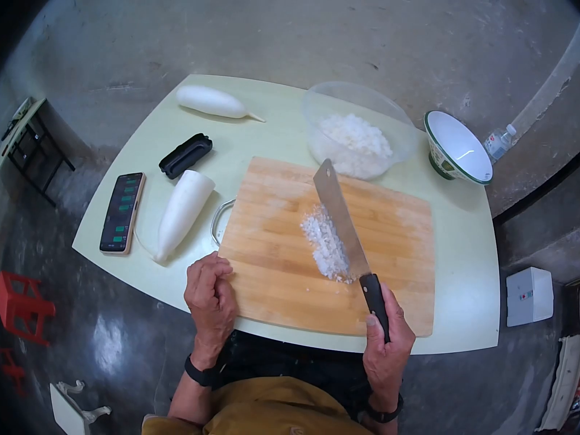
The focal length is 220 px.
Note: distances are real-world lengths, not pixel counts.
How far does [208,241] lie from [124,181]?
237mm

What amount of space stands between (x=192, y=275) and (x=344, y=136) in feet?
1.156

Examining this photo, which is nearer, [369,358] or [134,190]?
[369,358]

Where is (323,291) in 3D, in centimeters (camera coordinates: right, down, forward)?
(4.8, 10.9, 31.3)

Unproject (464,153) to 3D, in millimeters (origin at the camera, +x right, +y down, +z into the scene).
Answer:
(484, -182, 464)

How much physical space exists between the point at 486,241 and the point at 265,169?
22.19 inches

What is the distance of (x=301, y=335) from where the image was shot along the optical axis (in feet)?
0.968

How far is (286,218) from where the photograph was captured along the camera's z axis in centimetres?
35.7

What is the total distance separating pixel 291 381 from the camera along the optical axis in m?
0.346

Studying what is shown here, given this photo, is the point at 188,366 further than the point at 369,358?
Yes

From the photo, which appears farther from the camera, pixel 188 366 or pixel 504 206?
pixel 504 206

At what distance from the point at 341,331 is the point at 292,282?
10.5 centimetres

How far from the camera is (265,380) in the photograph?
1.142ft

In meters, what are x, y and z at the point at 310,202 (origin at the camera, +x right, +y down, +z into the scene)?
(0.035, -0.025, 0.376)

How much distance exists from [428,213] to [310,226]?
25.4 centimetres

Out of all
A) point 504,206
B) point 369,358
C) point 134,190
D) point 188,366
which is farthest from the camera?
point 504,206

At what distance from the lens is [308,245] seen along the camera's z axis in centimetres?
34.0

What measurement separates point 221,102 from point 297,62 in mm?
220

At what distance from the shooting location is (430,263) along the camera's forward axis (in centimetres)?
34.8

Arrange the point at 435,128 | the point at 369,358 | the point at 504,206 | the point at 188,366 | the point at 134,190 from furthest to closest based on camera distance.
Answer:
the point at 504,206
the point at 435,128
the point at 134,190
the point at 188,366
the point at 369,358

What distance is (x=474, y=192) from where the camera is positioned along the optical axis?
1.533 feet

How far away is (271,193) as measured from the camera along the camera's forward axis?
37.8cm

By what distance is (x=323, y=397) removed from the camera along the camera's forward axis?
0.329m
